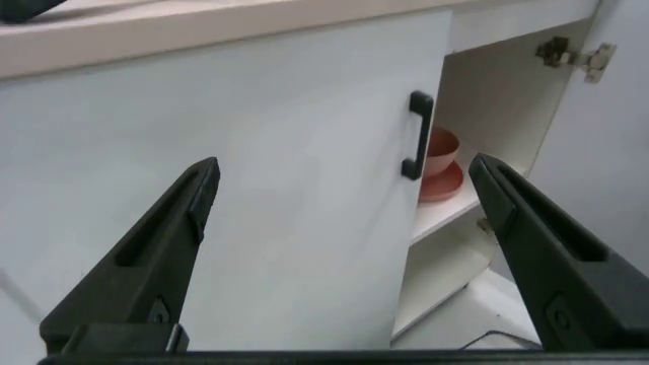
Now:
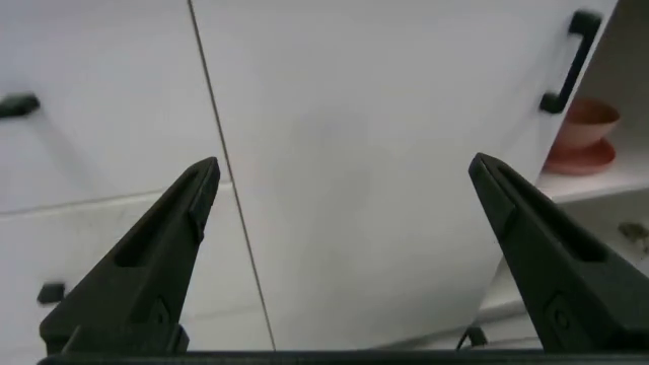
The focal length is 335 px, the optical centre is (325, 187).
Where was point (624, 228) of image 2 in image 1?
[482, 223]
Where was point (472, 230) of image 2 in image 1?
[369, 287]
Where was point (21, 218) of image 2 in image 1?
out of view
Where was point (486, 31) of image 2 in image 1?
[339, 129]
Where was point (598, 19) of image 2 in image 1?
[429, 100]
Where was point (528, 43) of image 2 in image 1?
[379, 127]
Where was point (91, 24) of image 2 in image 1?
out of view
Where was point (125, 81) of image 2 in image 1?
out of view
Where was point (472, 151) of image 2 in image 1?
[352, 227]
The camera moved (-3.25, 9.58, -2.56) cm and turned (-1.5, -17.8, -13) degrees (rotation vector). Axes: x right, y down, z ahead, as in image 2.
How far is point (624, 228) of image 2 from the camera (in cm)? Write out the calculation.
Match in image 1: (482, 223)
Lens distortion: small
Corrected for the turn = (482, 223) rotated by (1.5, 17.8, 13) degrees = (619, 277)
Disparity in y = 277 - 228 = 49 px
Pixels from centre = 277 - 187 = 90 px
Depth = (focal length * move down - pixels from centre * move ahead) / disparity = (335 * 9.58 - 90 * (-2.56)) / 49 = (3209.3 - (-230.4)) / 49 = 3439.7 / 49 = 70.2 cm
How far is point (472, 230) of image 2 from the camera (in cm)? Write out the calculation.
Match in image 1: (369, 287)
Lens distortion: small
Corrected for the turn = (369, 287) rotated by (1.5, 17.8, 13) degrees = (456, 306)
Disparity in y = 306 - 230 = 76 px
Pixels from centre = 306 - 187 = 119 px
Depth = (focal length * move down - pixels from centre * move ahead) / disparity = (335 * 9.58 - 119 * (-2.56)) / 76 = (3209.3 - (-304.64)) / 76 = 3513.94 / 76 = 46.2 cm
